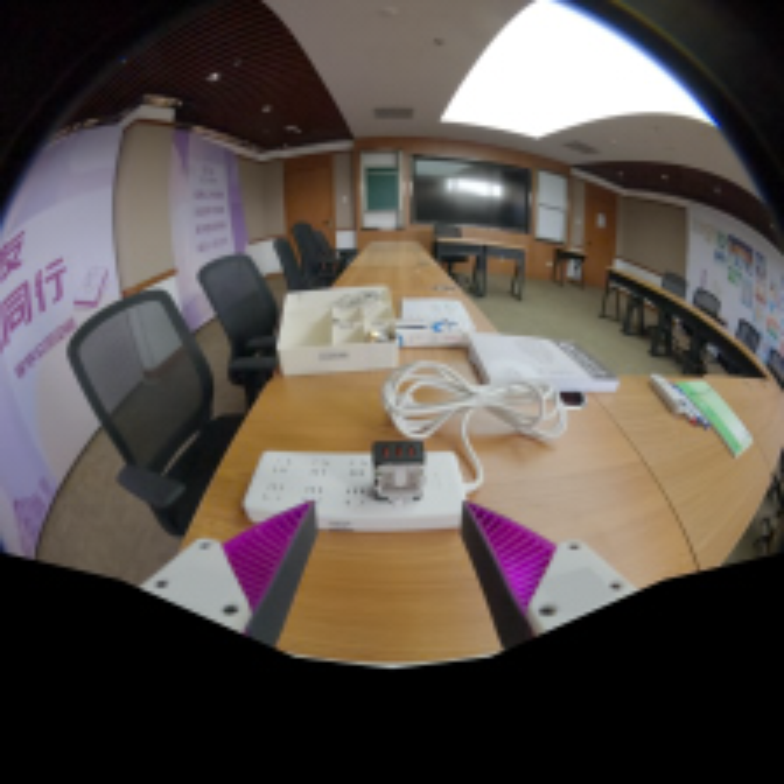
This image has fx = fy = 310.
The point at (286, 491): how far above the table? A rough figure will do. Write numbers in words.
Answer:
One inch
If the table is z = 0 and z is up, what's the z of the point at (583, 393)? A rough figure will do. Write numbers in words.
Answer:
Zero inches
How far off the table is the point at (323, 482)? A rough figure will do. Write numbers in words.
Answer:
One inch
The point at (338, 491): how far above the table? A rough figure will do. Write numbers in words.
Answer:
One inch
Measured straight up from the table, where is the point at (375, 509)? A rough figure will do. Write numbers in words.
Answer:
One inch
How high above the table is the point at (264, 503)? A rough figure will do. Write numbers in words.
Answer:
One inch
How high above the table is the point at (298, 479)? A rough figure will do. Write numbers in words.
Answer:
One inch
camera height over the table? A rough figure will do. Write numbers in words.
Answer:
Ten inches
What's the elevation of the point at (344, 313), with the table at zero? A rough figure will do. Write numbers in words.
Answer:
Three inches
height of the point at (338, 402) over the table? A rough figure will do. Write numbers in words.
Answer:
Zero inches
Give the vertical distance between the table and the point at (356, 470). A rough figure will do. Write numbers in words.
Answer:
One inch
